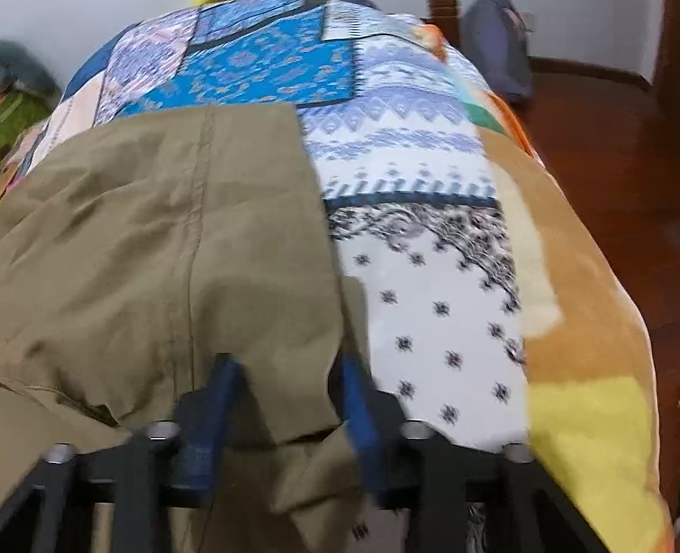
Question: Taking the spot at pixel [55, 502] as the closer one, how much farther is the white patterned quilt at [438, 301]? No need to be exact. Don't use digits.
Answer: eleven centimetres

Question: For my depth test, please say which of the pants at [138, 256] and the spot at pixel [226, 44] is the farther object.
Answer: the spot at pixel [226, 44]

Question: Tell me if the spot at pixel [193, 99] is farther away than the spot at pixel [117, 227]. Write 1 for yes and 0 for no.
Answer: 1

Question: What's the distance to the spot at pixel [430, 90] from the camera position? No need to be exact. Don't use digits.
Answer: twenty-four centimetres

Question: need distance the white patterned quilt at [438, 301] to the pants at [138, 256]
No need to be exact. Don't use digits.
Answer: fourteen centimetres

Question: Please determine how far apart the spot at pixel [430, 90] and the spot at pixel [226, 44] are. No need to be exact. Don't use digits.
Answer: thirty-two centimetres

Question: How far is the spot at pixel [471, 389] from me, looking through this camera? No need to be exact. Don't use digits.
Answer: thirteen centimetres

